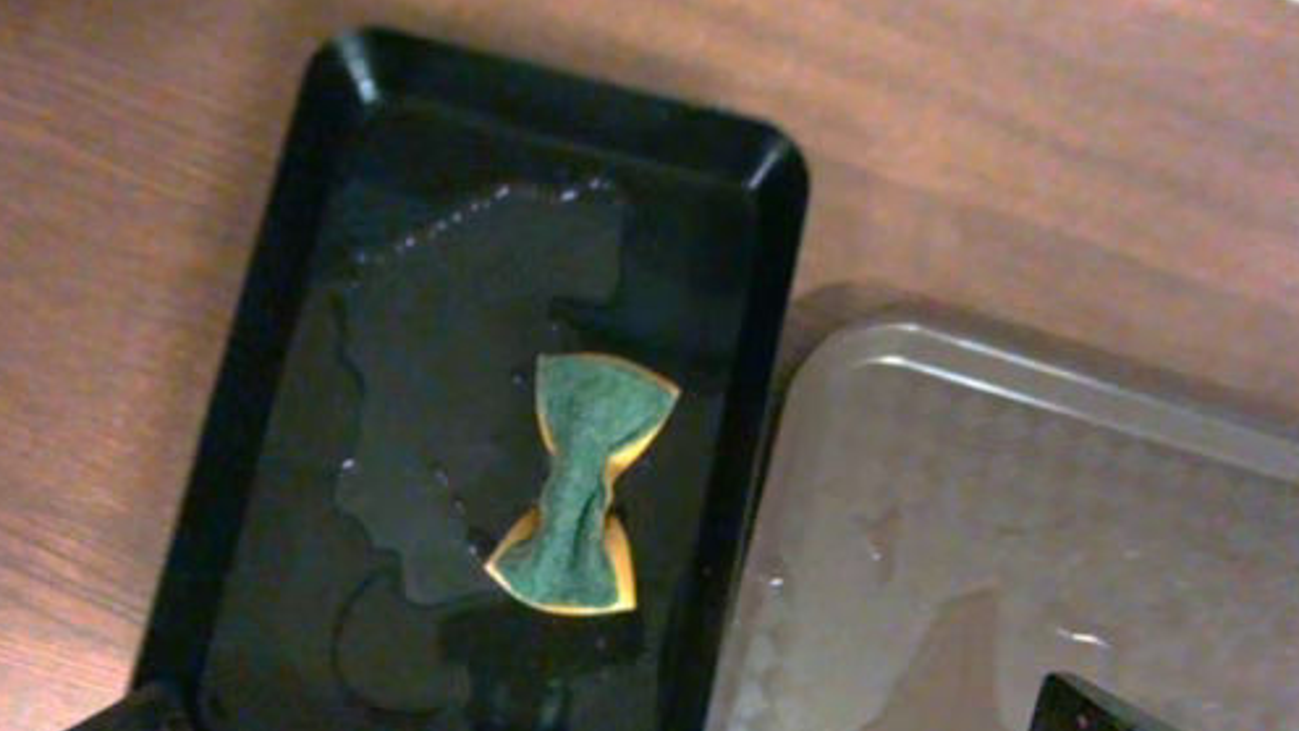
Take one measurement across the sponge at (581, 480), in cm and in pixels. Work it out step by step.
Real size ≈ 9.4 cm
Endpoints: (553, 614), (608, 356)
Apparent size = sqrt((608 - 553)^2 + (614 - 356)^2) = 264 px
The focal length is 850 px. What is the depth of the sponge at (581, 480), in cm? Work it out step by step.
Distance = focal length * real size / apparent size = 850 * 9.4 / 264 = 30.3 cm
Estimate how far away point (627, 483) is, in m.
0.334
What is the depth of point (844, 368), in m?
0.347
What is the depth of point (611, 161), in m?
0.350
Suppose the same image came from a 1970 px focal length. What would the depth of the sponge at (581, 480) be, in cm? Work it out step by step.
Distance = focal length * real size / apparent size = 1970 * 9.4 / 264 = 70.1 cm
